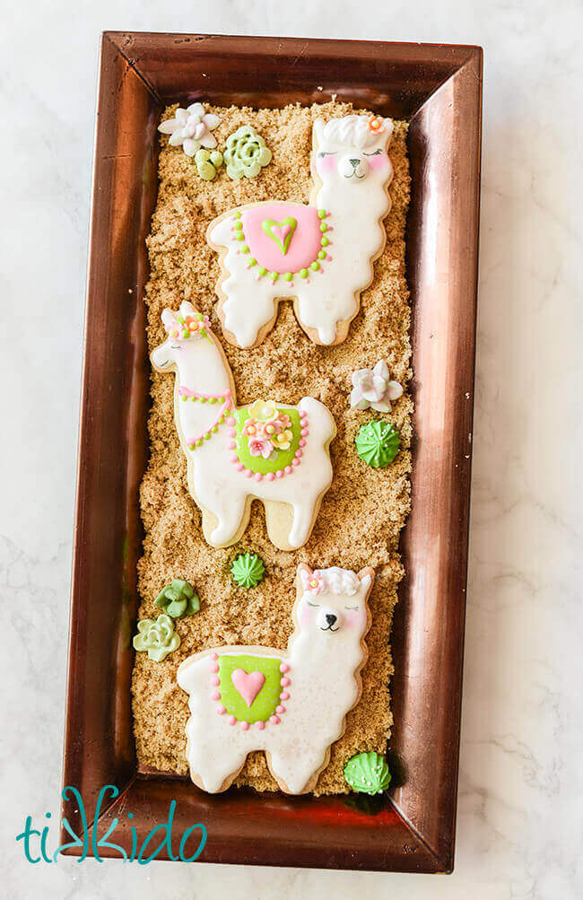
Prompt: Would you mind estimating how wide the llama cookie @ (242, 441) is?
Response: 6.4 cm

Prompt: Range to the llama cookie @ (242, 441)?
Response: 48.5 cm

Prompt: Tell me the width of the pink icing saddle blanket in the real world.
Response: 3.6 cm

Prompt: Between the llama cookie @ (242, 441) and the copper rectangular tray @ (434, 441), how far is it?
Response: 8.4 cm

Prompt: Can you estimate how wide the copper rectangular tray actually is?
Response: 16.7 cm

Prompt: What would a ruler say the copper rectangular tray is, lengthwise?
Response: 35.9 cm

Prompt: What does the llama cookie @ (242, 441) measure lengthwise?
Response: 11.8 cm

